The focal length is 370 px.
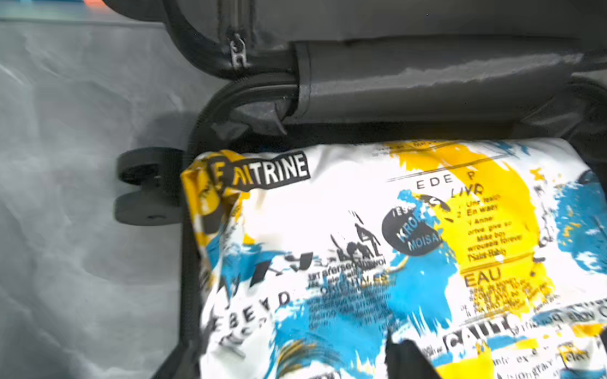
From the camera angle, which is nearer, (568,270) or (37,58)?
(568,270)

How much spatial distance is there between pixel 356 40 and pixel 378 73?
2.5cm

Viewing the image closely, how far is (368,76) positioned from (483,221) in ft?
0.393

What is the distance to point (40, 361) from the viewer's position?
257mm

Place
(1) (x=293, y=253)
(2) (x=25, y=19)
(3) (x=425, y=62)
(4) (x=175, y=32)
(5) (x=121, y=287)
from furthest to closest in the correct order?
(2) (x=25, y=19)
(5) (x=121, y=287)
(3) (x=425, y=62)
(1) (x=293, y=253)
(4) (x=175, y=32)

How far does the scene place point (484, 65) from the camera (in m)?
0.260

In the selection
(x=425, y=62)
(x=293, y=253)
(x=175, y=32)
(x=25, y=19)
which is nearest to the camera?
(x=175, y=32)

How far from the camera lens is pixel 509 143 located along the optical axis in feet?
0.895

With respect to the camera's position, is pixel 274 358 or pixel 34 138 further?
pixel 34 138

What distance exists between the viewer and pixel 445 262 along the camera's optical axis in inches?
9.59

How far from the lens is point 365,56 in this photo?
0.235 metres

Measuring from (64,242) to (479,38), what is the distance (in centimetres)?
33.5

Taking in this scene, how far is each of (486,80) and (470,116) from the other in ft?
0.125

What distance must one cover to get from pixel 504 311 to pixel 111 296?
277 mm

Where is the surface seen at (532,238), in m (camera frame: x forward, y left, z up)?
(0.259, -0.159, -0.030)

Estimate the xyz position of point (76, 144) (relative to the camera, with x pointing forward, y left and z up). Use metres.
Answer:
(0.298, 0.188, 0.036)

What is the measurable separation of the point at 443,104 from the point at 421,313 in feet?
0.468

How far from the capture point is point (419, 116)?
0.920 ft

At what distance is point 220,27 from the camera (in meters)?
0.198

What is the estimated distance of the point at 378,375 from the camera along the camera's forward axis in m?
0.218

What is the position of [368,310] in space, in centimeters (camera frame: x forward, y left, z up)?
(21.8, -3.7, -6.4)

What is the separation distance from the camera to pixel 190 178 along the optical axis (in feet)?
0.585

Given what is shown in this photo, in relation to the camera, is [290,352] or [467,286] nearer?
[290,352]
